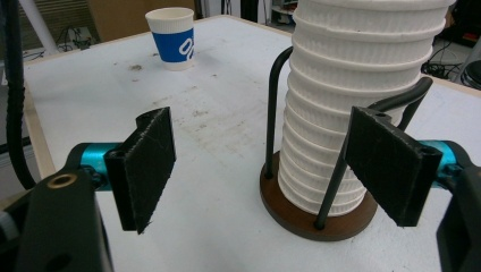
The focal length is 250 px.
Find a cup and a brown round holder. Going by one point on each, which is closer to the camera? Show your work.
Cup: at (169, 19), depth ≈ 38.9 cm
Brown round holder: at (345, 226), depth ≈ 19.5 cm
Compare the depths: 19.5 < 38.9
Answer: brown round holder
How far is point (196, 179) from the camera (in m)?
0.250
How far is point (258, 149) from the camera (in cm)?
28.2
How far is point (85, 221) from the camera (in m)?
0.053
